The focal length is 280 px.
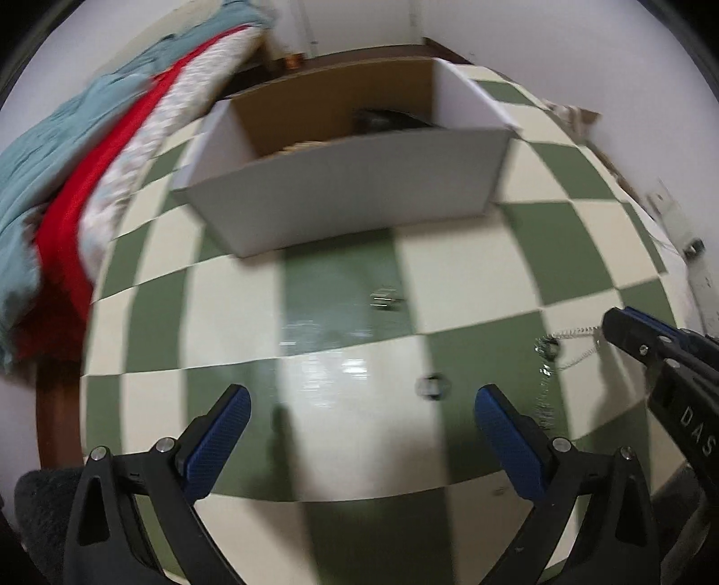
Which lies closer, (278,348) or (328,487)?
(328,487)

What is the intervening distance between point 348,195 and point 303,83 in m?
0.125

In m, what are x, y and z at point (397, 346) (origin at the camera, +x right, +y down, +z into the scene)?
(0.018, 0.021, 0.142)

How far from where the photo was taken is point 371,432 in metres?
0.127

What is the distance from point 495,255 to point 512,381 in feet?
0.251

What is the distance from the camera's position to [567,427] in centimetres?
11.1

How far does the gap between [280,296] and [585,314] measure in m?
0.194

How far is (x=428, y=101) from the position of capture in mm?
187

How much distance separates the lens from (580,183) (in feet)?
0.567

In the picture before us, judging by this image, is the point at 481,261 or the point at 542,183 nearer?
the point at 481,261

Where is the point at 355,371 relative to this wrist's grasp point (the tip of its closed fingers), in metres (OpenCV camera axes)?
(-0.003, -0.001, 0.009)

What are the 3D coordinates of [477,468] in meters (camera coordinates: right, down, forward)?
(0.058, 0.082, 0.112)

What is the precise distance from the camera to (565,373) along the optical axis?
122 mm

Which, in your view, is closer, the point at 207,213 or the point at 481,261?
the point at 207,213

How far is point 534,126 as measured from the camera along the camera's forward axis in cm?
20.9

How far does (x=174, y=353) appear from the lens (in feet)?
0.513

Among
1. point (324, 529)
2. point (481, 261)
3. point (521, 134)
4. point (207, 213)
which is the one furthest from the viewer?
point (521, 134)

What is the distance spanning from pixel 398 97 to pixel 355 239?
0.139 meters

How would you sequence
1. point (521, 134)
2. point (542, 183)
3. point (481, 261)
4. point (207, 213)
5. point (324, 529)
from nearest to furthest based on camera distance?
1. point (324, 529)
2. point (207, 213)
3. point (481, 261)
4. point (542, 183)
5. point (521, 134)

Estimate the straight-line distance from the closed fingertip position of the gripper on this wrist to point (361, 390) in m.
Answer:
0.010

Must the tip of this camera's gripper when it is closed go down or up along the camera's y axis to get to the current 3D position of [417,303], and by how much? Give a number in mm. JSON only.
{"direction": "up", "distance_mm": 35}

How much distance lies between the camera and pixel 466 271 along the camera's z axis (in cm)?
15.4

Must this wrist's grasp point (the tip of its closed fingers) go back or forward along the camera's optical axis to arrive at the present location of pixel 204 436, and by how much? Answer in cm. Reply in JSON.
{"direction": "back", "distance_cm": 6.1}

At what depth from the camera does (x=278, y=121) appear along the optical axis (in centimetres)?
19.1

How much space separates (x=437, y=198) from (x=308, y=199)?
0.074 m

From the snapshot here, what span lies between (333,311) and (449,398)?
78 millimetres

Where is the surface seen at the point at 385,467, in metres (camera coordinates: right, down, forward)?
(0.012, 0.080, 0.119)
